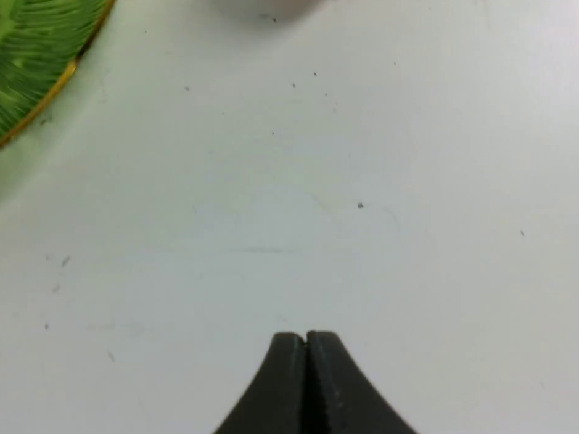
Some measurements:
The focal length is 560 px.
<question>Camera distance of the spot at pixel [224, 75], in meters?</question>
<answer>0.291 meters</answer>
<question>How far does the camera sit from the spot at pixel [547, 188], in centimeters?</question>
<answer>26.4 centimeters</answer>
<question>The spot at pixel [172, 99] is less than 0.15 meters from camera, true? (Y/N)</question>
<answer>N</answer>
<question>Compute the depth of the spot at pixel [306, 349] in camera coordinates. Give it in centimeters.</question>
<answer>10.4 centimeters</answer>
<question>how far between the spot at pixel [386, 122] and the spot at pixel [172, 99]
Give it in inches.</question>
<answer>4.3 inches</answer>
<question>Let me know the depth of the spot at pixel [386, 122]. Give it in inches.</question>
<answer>10.9 inches</answer>
